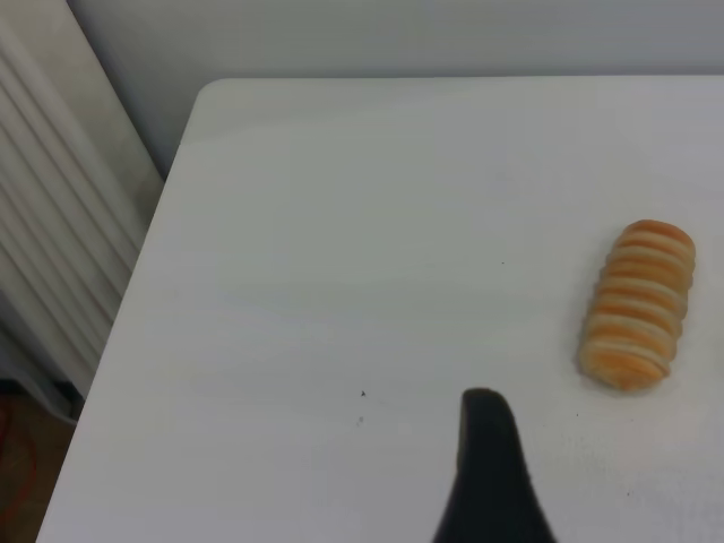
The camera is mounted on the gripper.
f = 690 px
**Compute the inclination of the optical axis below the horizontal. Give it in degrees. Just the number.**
53

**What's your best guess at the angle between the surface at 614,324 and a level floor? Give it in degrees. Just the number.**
19

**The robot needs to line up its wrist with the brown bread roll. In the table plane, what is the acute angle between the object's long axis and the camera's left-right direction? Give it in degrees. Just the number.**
64

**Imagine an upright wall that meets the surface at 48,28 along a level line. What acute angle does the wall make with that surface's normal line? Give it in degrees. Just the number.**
87

